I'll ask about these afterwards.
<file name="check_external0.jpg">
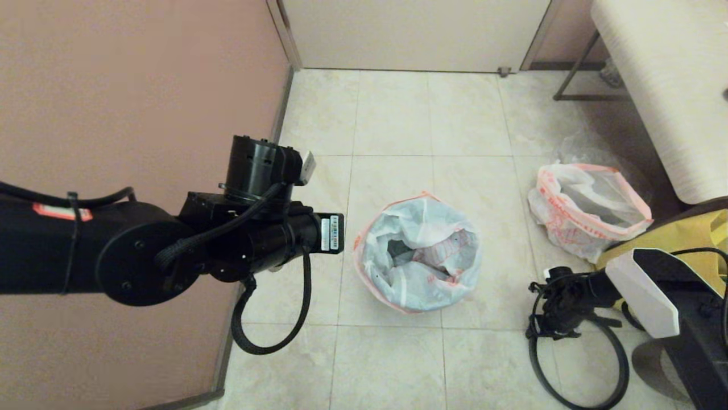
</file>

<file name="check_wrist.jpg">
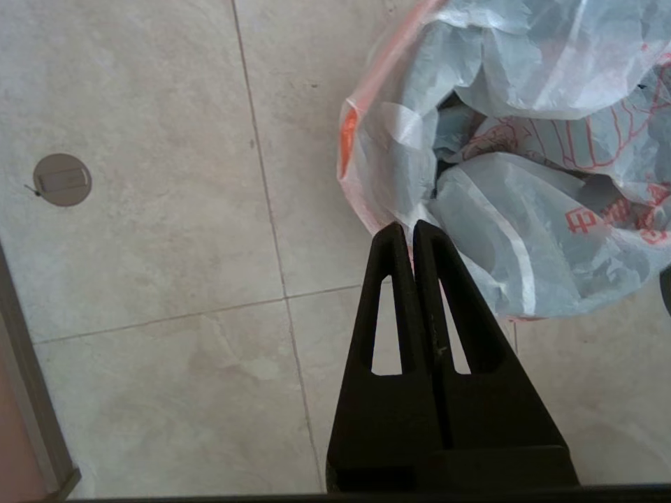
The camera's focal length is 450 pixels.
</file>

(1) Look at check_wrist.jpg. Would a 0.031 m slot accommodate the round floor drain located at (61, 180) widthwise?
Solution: No
